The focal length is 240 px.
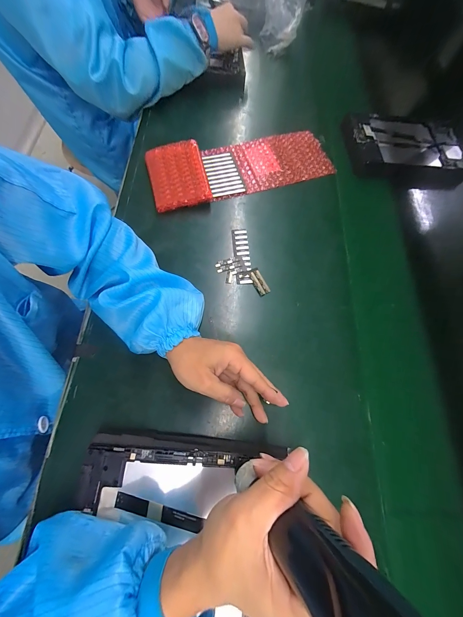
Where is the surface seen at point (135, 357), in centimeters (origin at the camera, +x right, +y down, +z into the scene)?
(-13.1, 6.6, 32.5)

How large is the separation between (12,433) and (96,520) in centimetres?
12.0

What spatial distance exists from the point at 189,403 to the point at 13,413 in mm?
183

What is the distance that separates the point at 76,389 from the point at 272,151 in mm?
513

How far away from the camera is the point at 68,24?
383 millimetres

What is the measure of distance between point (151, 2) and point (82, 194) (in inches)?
24.29

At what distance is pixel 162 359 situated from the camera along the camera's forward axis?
0.33m

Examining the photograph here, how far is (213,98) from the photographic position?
501mm

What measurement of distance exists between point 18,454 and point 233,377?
245 millimetres

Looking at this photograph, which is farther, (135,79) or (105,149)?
(105,149)

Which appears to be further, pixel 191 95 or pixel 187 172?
pixel 191 95

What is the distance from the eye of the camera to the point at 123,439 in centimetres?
26.5

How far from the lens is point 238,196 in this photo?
1.376 ft

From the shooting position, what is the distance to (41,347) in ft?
0.85

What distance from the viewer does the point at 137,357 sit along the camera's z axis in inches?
12.80

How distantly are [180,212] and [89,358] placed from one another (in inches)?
10.47

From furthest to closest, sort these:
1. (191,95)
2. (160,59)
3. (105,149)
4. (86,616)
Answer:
(105,149)
(191,95)
(160,59)
(86,616)

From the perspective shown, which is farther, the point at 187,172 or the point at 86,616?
the point at 187,172

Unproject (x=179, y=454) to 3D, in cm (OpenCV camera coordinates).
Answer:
(-5.7, 16.0, 26.1)

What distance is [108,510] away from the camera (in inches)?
9.52

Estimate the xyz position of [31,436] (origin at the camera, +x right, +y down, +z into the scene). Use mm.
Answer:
(-230, 147, 273)

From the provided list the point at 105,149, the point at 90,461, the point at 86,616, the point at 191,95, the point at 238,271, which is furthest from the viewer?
the point at 105,149

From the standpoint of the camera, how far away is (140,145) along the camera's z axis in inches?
17.51
